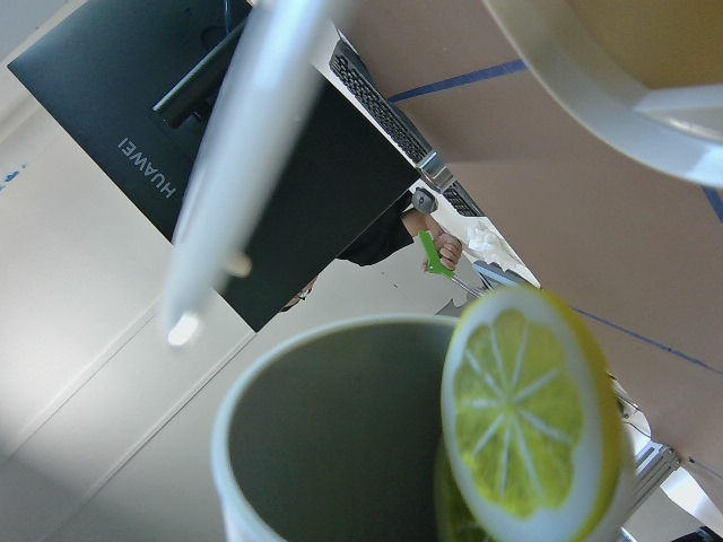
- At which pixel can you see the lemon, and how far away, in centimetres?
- column 525, row 412, 11.6 centimetres
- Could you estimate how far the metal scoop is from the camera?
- This image doesn't seem to have a metal scoop in it.
